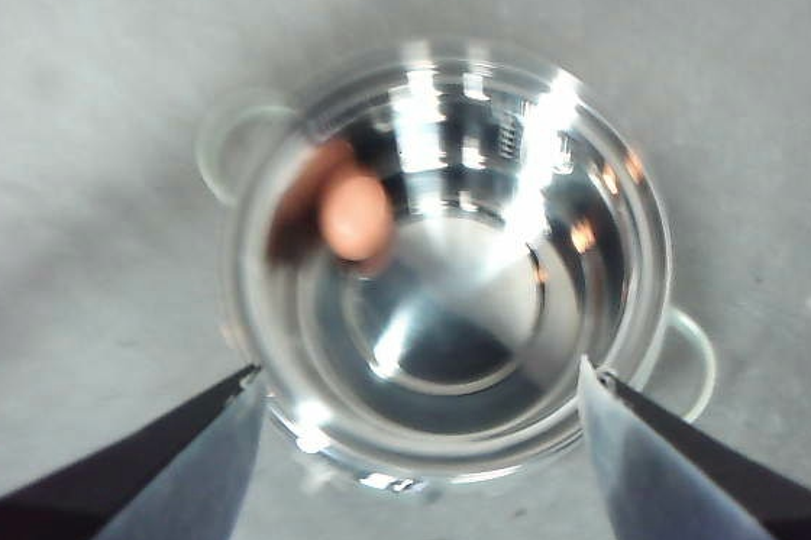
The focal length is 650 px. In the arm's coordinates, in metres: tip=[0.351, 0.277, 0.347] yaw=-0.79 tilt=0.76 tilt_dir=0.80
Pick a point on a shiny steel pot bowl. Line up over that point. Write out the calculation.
Shiny steel pot bowl: at (427, 368)
Spot straight below the gripper: (434, 461)
Offset right in the picture ~ -0.005 m
Offset up in the picture ~ 0.066 m
Picture right, in the arm's axes = (cos(yaw), sin(yaw)) = (cos(-0.79), sin(-0.79)) = (0.704, -0.710)
Picture up, in the arm's axes = (-sin(yaw), cos(yaw)) = (0.710, 0.704)
Move = offset right * picture right + offset up * picture up = -0.005 * (0.704, -0.710) + 0.066 * (0.710, 0.704) = (0.043, 0.050) m
Target = tip + move = (0.351, 0.277) + (0.043, 0.050) = (0.394, 0.327) m
Distance to move = sqrt(0.043**2 + 0.050**2) = 0.066 m
Lined up already (within 0.02 m)? 0.066 >= 0.02, so no
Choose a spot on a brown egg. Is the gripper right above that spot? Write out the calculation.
Brown egg: at (356, 220)
Spot straight below the gripper: (434, 461)
Offset right in the picture ~ -0.049 m
Offset up in the picture ~ 0.140 m
Picture right, in the arm's axes = (cos(yaw), sin(yaw)) = (cos(-0.79), sin(-0.79)) = (0.704, -0.710)
Picture up, in the arm's axes = (-sin(yaw), cos(yaw)) = (0.710, 0.704)
Move = offset right * picture right + offset up * picture up = -0.049 * (0.704, -0.710) + 0.140 * (0.710, 0.704) = (0.065, 0.133) m
Target = tip + move = (0.351, 0.277) + (0.065, 0.133) = (0.416, 0.410) m
Distance to move = sqrt(0.065**2 + 0.133**2) = 0.148 m
Lined up (within 0.02 m)? 0.148 >= 0.02, so no
